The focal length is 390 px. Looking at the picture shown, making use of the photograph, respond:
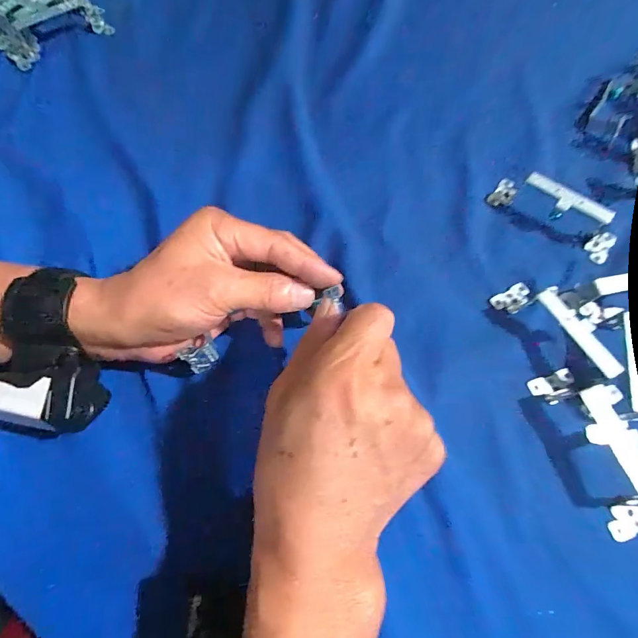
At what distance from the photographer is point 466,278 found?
315 mm

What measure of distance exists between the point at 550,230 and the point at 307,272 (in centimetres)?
22.9

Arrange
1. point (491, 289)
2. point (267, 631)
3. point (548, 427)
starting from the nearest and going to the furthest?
point (267, 631) → point (548, 427) → point (491, 289)

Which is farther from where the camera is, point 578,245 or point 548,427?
point 578,245

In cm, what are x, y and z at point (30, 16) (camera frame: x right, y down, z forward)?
(-29.1, -30.5, 39.5)

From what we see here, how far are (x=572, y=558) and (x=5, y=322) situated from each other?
1.199 ft

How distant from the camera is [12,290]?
22.5cm

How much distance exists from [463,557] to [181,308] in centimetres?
23.2

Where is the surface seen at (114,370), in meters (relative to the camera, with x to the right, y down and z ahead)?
(-0.140, 0.036, 0.268)

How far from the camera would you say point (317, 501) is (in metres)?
0.165

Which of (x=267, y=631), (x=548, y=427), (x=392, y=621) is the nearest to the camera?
(x=267, y=631)

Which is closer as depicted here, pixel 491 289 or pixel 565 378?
pixel 565 378

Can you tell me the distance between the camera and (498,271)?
31.9cm

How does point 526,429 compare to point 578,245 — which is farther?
point 578,245

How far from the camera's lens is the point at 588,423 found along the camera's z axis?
26.7 centimetres

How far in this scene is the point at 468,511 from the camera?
256 mm

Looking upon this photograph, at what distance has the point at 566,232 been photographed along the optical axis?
1.082 feet

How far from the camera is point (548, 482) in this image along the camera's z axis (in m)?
0.258

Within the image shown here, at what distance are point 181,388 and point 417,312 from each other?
0.597 feet

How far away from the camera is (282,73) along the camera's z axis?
1.785ft

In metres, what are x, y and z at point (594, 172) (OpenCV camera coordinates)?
(0.255, -0.136, 0.362)

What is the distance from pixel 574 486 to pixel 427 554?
0.106 meters

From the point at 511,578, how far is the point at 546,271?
222 mm
